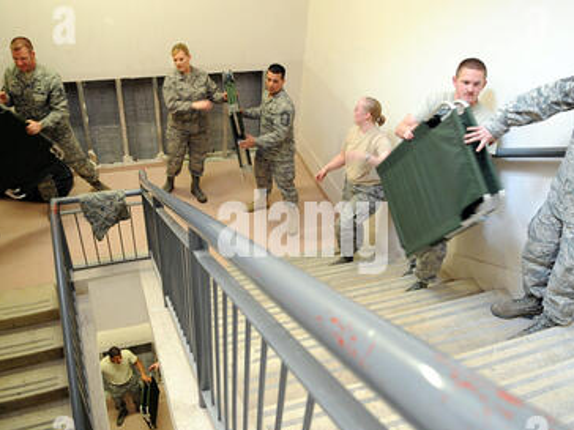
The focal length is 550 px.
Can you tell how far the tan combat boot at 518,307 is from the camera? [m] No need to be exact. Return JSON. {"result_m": 2.9}
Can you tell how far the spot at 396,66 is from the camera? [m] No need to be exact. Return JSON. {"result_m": 3.9}
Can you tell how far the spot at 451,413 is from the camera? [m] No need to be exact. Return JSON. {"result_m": 1.5}
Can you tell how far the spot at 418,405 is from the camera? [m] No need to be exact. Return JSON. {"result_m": 1.6}
